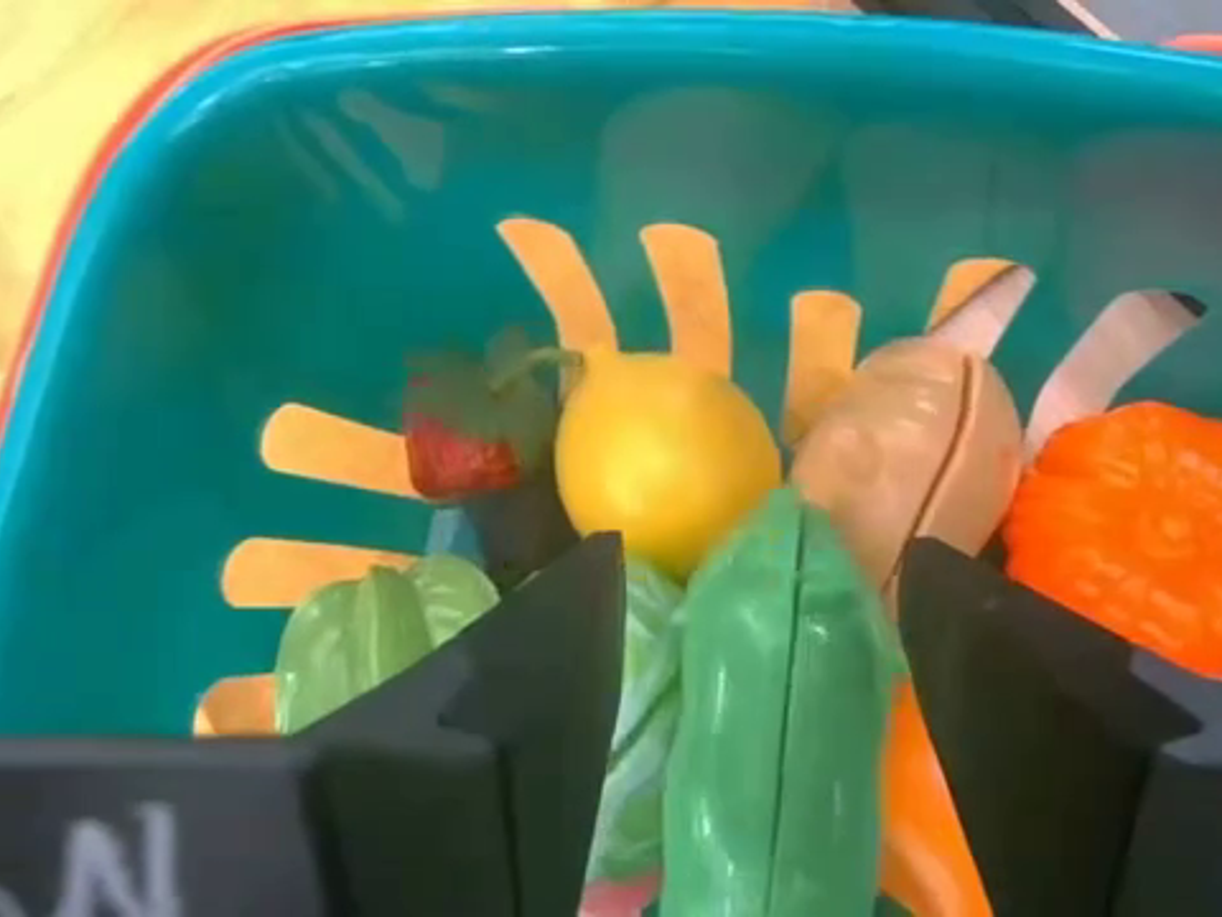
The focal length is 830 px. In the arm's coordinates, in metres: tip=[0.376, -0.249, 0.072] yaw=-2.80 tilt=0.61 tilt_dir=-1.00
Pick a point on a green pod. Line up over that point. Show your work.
Green pod: pixel (782, 666)
Spot straight below the gripper: (766, 598)
Gap right in the picture ≈ 0.002 m
Gap up in the picture ≈ -0.009 m
Picture right, in the arm's axes = (cos(yaw), sin(yaw)) = (cos(-2.80), sin(-2.80)) = (-0.942, -0.335)
Picture up, in the arm's axes = (-sin(yaw), cos(yaw)) = (0.335, -0.942)
Move = gap right × picture right + gap up × picture up = 0.002 × (-0.942, -0.335) + (-0.009) × (0.335, -0.942) = (-0.005, 0.008) m
Goal = tip + move = (0.376, -0.249) + (-0.005, 0.008) = (0.371, -0.241) m
Length of the move = √((-0.005)² + 0.008²) = 0.009 m
Lined up to begin with (within 0.02 m)? 0.009 < 0.02, so yes
